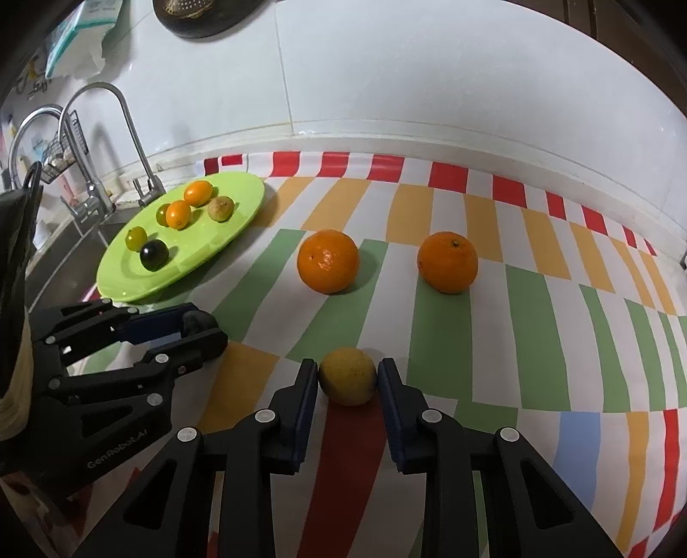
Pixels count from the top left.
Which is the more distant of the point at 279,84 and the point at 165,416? the point at 279,84
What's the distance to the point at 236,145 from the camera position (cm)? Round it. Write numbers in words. thirty-two centimetres
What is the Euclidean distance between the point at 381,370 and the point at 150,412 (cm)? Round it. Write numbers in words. ten centimetres
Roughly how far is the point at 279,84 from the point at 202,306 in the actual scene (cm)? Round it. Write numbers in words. twenty-nine centimetres
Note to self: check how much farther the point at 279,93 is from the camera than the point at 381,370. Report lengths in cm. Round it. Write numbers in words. fifteen centimetres
